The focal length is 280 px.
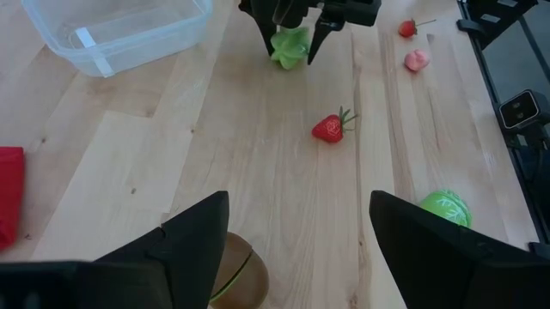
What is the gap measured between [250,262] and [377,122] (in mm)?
248

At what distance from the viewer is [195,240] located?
2.86 inches

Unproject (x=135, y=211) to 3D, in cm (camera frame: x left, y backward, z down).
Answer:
(12.9, -25.2, 5.0)

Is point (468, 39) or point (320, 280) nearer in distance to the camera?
point (320, 280)

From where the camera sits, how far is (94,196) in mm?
250

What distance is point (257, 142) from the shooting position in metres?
0.311

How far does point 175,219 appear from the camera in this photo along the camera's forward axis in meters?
0.079

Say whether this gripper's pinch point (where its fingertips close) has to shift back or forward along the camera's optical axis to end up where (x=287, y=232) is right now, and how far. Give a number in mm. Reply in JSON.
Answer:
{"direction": "forward", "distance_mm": 162}

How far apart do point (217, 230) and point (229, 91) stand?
27.1cm

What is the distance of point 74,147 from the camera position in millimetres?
268

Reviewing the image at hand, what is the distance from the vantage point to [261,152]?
307 mm

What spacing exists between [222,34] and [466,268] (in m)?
0.390

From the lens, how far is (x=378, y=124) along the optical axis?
1.185ft

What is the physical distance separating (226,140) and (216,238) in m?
0.224

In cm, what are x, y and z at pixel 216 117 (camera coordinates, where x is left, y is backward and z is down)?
(6.9, -31.6, -4.6)

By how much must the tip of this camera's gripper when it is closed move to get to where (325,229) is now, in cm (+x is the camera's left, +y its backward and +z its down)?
(-3.8, -17.1, 5.4)

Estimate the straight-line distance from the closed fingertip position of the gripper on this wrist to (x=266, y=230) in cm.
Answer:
16.8

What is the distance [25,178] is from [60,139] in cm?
4.5

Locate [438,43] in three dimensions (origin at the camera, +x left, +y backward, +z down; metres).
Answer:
(-0.279, -0.476, -0.197)

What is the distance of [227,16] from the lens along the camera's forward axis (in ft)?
1.305

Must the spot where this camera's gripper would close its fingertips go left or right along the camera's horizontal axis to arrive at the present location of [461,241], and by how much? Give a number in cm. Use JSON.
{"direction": "right", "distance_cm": 3.4}

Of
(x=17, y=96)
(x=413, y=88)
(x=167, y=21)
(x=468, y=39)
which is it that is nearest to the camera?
(x=17, y=96)

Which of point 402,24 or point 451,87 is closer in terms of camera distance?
point 451,87

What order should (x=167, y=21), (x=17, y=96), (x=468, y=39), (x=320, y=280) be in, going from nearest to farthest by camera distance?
(x=320, y=280) → (x=17, y=96) → (x=167, y=21) → (x=468, y=39)

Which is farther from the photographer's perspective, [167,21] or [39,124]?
[167,21]

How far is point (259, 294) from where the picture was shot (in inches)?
8.25
